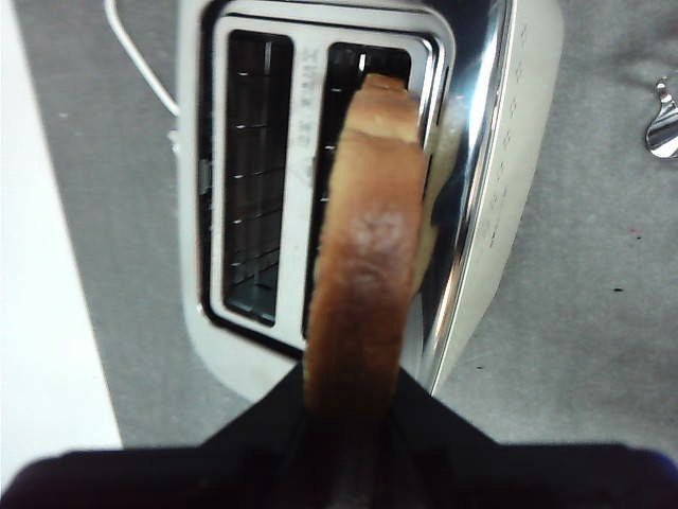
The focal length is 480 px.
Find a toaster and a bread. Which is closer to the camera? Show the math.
Toaster: at (246, 145), depth ≈ 24.1 cm
Bread: at (373, 216), depth ≈ 7.7 cm
Compare the depths: 7.7 < 24.1
Closer to the camera: bread
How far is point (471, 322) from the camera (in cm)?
28.6
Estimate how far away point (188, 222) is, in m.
0.25
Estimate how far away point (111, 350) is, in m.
0.63
